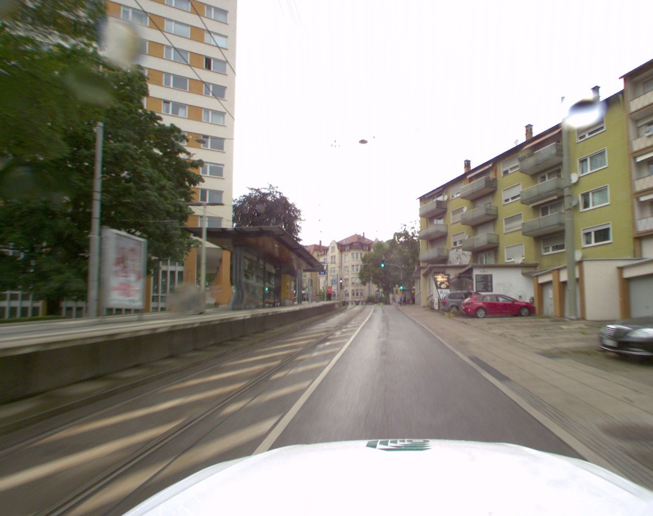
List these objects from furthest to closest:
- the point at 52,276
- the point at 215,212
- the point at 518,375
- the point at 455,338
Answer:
1. the point at 215,212
2. the point at 52,276
3. the point at 455,338
4. the point at 518,375

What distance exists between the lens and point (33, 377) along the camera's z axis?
6320mm

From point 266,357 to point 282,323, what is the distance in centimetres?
1002

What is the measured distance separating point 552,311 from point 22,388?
71.5 feet

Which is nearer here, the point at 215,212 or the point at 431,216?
the point at 215,212

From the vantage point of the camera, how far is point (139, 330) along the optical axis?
7595 millimetres

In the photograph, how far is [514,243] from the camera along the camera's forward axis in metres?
33.5

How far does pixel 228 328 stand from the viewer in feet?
43.5

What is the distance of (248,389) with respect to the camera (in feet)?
19.9

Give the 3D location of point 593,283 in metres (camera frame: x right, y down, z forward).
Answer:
(13.53, 1.20, 17.61)

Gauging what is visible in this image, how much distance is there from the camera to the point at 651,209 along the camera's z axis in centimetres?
2284

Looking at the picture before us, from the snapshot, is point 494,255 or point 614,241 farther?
point 494,255

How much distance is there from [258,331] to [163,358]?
6.43 metres

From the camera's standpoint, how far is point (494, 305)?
72.0 ft

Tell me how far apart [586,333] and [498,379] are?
25.2ft

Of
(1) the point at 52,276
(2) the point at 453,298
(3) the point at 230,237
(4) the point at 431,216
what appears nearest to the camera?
(3) the point at 230,237

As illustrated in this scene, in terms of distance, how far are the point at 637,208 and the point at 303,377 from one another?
26.9 meters

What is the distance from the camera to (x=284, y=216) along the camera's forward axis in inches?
2508

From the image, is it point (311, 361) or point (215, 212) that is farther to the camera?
point (215, 212)

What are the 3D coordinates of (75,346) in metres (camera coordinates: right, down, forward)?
(-4.07, 1.49, 7.14)

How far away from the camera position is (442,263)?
43.8 metres

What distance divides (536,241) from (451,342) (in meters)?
24.6

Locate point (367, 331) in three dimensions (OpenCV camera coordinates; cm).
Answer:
(178, 301, 1574)
